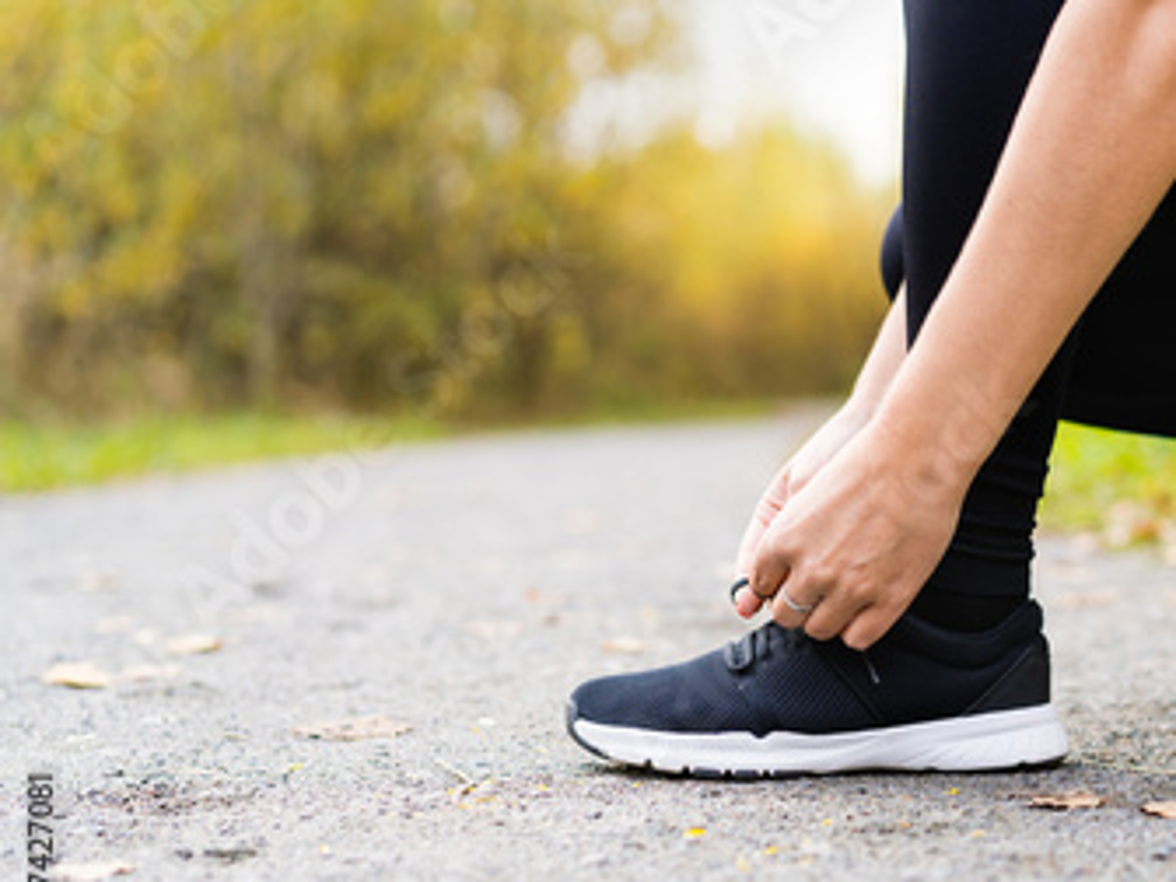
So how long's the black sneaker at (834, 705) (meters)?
About 0.26 metres
